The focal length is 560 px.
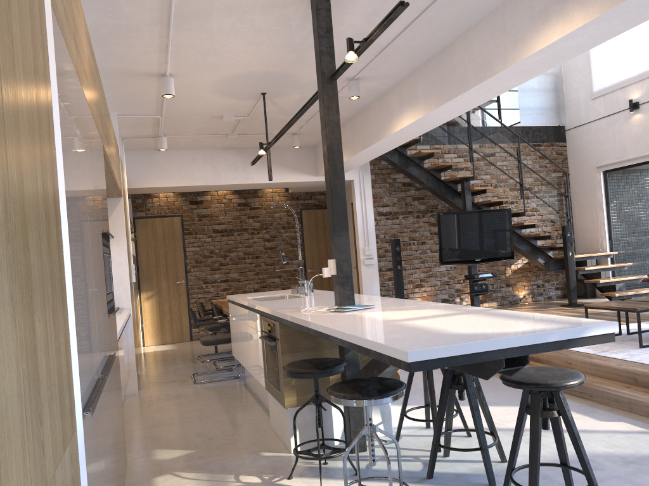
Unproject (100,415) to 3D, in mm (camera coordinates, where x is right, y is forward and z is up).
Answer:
(-811, 2035, -594)

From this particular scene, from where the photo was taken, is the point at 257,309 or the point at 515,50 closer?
the point at 515,50

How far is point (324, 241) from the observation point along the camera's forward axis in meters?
10.1

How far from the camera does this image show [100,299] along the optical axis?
2.39 meters

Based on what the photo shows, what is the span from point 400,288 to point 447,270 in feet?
3.65

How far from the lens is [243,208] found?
9.75 meters

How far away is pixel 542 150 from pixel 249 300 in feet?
22.3

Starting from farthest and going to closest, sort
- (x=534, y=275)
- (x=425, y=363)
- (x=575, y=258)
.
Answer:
(x=534, y=275), (x=575, y=258), (x=425, y=363)

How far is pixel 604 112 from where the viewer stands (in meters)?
8.83

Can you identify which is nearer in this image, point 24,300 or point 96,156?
point 24,300

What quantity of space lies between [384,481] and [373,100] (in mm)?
4193

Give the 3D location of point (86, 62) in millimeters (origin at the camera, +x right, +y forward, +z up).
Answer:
(-1105, 2609, 880)

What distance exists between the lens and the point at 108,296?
2.87 meters

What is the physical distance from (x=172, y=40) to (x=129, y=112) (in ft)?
6.36

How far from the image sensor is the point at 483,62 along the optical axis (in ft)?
13.6

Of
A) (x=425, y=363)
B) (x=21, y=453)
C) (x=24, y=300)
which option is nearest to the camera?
(x=21, y=453)

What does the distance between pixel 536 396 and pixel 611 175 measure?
25.0 ft

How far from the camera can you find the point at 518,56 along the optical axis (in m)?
3.76

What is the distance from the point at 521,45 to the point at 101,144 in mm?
2734

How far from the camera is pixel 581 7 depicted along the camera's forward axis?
10.5 feet

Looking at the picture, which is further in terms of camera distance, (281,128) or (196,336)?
(196,336)

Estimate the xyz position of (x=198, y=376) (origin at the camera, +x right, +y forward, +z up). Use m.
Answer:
(-1.42, 6.33, -1.40)

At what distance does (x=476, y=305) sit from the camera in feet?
26.7
